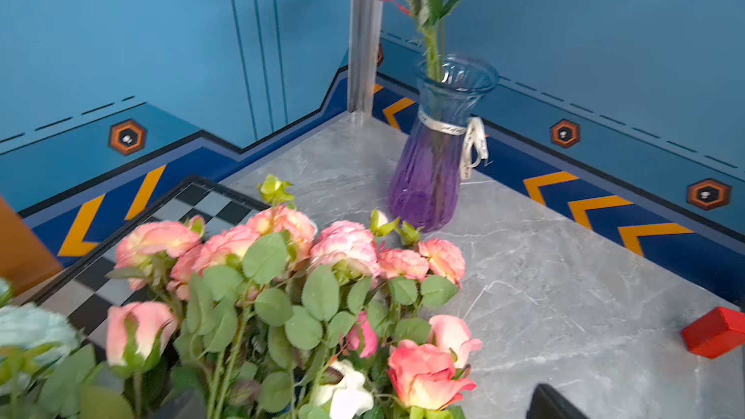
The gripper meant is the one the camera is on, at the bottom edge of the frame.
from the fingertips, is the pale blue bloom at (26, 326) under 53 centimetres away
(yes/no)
Yes.
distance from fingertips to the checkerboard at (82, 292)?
40.9 centimetres.
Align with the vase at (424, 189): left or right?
Right.
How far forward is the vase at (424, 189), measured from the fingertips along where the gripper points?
36.6 centimetres.
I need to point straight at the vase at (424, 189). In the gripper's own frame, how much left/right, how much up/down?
7.6 centimetres right / 9.3 centimetres down.
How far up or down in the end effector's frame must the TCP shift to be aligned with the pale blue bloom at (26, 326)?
11.3 centimetres down.
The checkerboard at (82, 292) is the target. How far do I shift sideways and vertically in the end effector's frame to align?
30.9 centimetres left / 14.6 centimetres down.
